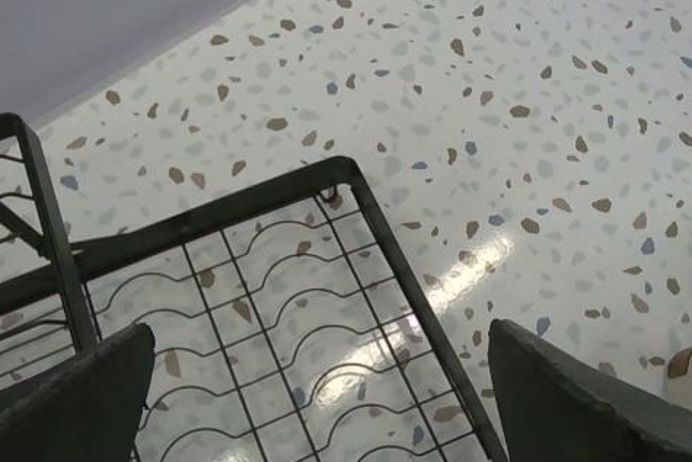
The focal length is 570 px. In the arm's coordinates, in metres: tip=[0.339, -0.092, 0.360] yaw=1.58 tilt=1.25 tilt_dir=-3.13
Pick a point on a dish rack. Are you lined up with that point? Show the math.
Dish rack: at (316, 420)
Where the gripper would land if it went straight down: (342, 435)
Gap right in the image ≈ -0.022 m
Gap up in the image ≈ 0.011 m
Image right, in the arm's axes = (cos(yaw), sin(yaw)) = (cos(1.58), sin(1.58)) = (-0.009, 1.000)
Image up, in the arm's axes = (-sin(yaw), cos(yaw)) = (-1.000, -0.009)
Move = gap right × image right + gap up × image up = -0.022 × (-0.009, 1.000) + 0.011 × (-1.000, -0.009) = (-0.011, -0.022) m
New position = tip + move = (0.339, -0.092) + (-0.011, -0.022) = (0.328, -0.114) m
Distance to move = √((-0.011)² + (-0.022)²) = 0.025 m
Lined up (within 0.02 m)? 0.025 ≥ 0.02, so no
